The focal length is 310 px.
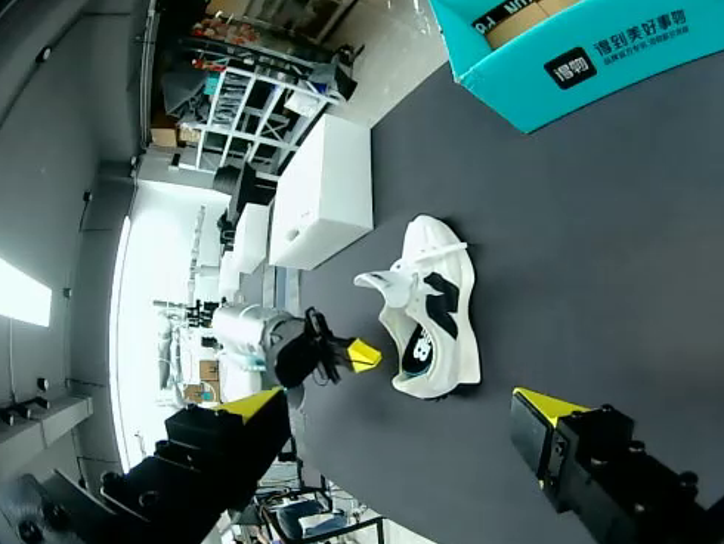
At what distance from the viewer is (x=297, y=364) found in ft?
1.443

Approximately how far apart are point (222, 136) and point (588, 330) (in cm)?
525.3

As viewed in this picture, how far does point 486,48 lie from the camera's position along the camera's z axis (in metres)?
0.427

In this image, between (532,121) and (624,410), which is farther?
(532,121)

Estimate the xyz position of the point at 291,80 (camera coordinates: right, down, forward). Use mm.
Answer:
(-853, -2145, 2968)

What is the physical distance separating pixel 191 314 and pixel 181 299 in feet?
9.982

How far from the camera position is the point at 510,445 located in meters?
0.344

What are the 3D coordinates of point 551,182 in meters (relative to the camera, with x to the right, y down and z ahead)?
(0.249, -0.123, 0.346)

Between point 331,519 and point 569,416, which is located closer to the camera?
point 569,416

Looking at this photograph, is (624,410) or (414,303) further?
(414,303)

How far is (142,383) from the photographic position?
352.3cm

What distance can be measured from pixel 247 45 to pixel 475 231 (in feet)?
11.139

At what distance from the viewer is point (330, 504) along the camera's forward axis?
66.77 inches

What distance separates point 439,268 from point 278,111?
4507 millimetres

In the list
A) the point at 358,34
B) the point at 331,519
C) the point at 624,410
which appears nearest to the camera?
the point at 624,410

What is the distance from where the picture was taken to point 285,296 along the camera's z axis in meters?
1.226

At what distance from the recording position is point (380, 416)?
23.98 inches

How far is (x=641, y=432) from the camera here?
0.647 ft

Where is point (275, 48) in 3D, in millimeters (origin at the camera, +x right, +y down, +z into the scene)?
(-1041, -2463, 2694)

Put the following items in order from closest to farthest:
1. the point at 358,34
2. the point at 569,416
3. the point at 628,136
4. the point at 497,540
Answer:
1. the point at 569,416
2. the point at 628,136
3. the point at 497,540
4. the point at 358,34

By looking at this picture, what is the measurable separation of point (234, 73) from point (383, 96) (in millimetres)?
1749

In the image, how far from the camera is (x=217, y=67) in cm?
251.6

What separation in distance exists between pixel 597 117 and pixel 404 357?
0.438 m
